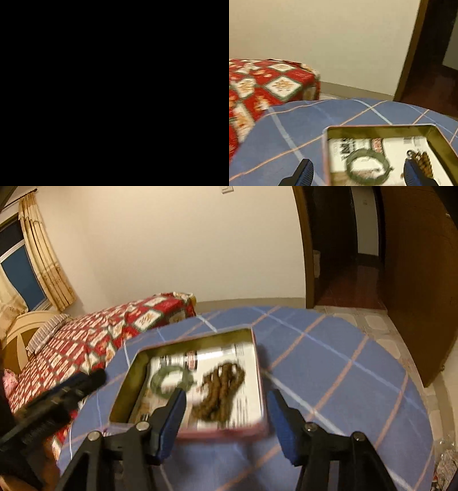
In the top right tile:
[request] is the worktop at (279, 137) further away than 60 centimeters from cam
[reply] no
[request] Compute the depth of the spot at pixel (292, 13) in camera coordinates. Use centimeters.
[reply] Roughly 124.6 centimeters.
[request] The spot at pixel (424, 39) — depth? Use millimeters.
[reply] That's 2573 millimeters.
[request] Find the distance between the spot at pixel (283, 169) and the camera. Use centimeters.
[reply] I'd estimate 21.0 centimeters.
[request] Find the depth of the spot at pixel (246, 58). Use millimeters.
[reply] It's roughly 1488 millimeters from the lens.
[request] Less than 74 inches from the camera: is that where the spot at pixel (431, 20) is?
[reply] no
